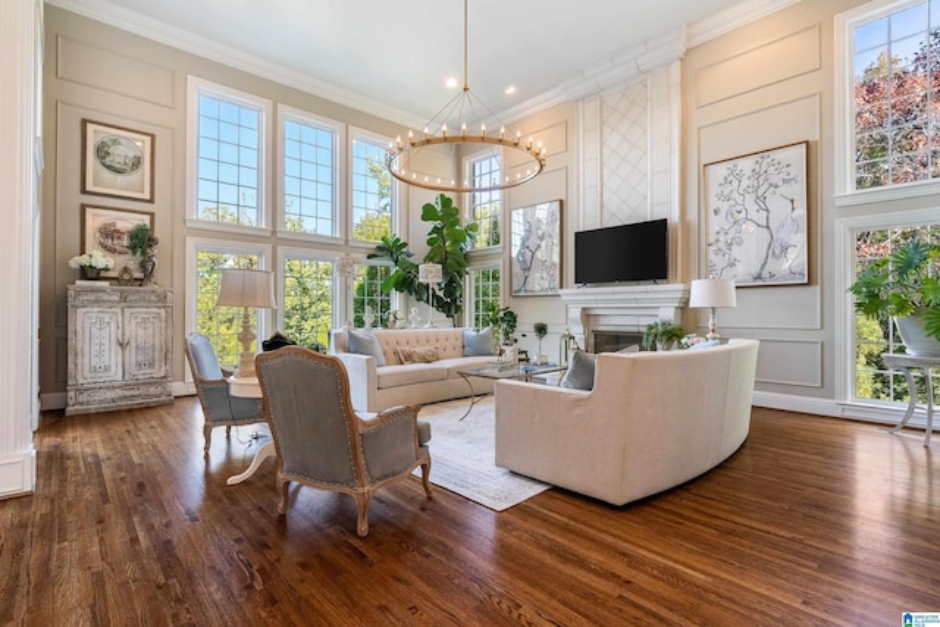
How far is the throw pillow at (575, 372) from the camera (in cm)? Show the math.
Edge pixels: (577, 349), (577, 390)
Actual size ≈ 24.5 cm
Size in the image = 390 − 349 = 41 px
Focal length ≈ 470 px
Depth = focal length × actual size ÷ size in the image = 470 × 24.5 ÷ 41 = 280.9 cm
